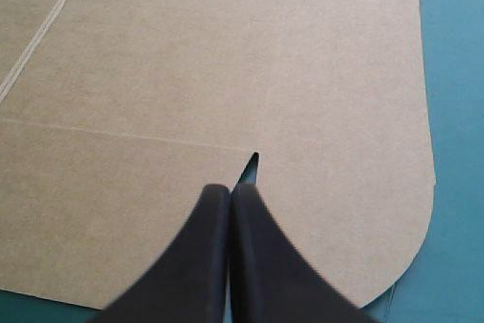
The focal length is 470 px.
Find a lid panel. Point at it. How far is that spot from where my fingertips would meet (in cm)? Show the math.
Where the fingertips would meet: at (230, 217), depth: about 12.2 cm
Lid panel: at (254, 29), depth: about 35.5 cm
Ahead = object depth - fingertip depth = 35.5 - 12.2 = 23.3 cm
Right of the fingertips: about 2.1 cm
Down from the fingertips: about -8.0 cm
Distance = sqrt(ahead^2 + right^2 + down^2) = sqrt(23.3^2 + 2.1^2 + (-8.0)^2) = 24.7 cm
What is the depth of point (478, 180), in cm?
26.9
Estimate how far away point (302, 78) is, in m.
0.322
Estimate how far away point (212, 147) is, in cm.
28.9
